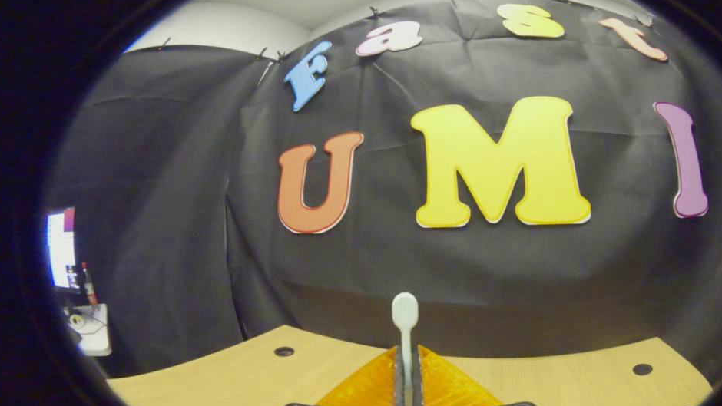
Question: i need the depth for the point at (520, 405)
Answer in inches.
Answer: It's 1.7 in away.

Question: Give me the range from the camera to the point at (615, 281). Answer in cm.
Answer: Somewhere near 25.1 cm.

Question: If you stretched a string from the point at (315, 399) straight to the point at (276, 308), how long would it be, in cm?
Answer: roughly 45.0 cm

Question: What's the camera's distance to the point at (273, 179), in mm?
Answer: Close to 820 mm.

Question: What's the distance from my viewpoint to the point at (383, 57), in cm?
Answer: 65.7 cm from the camera.

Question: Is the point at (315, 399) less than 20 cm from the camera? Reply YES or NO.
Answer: NO

